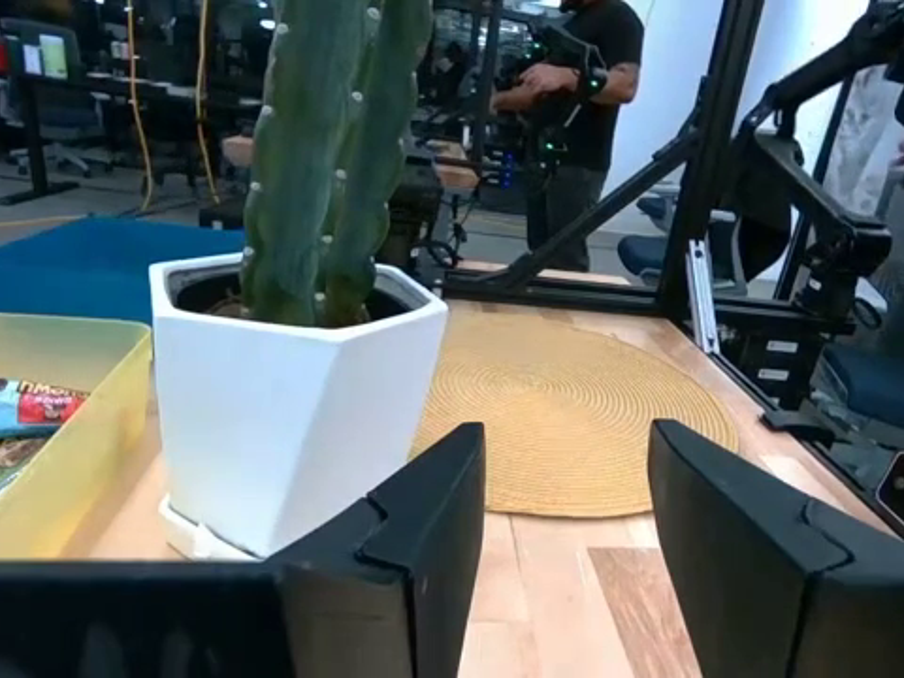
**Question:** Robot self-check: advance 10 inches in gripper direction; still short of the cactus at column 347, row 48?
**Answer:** no

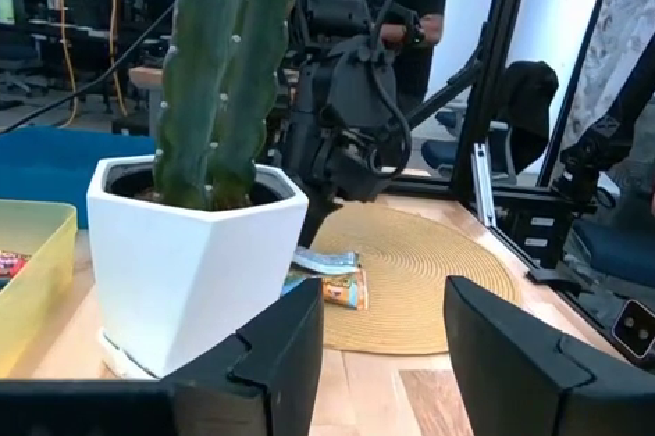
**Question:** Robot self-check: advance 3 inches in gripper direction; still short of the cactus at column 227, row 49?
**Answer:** yes

